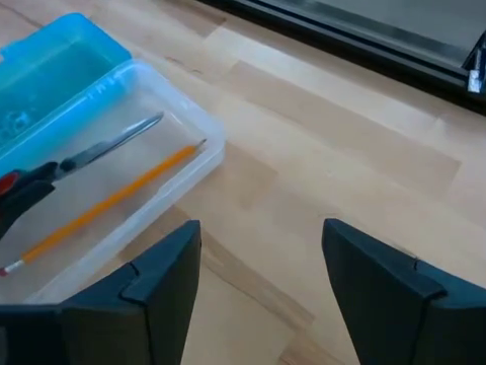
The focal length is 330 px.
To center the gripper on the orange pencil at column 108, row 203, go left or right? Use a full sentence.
Aligning the TCP with the orange pencil at column 108, row 203 requires a shift to the left.
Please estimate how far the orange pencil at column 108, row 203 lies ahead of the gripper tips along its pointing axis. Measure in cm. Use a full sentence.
The remaining forward travel before the fingers are even with the orange pencil at column 108, row 203 is 15.4cm.
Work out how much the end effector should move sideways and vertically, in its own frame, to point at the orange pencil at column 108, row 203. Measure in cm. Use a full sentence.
The in-plane displacement from the gripper axis to the orange pencil at column 108, row 203 amounts to 11.8cm to the left and 5.7cm down.
